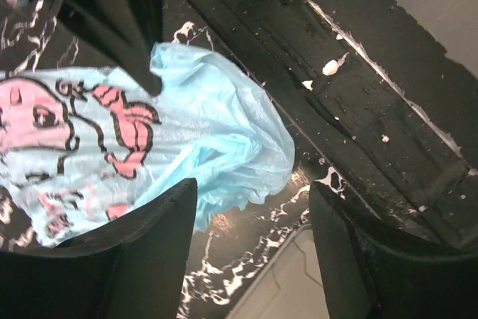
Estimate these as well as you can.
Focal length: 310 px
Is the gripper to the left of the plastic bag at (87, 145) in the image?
no

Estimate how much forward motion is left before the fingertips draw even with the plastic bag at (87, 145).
3.5 in

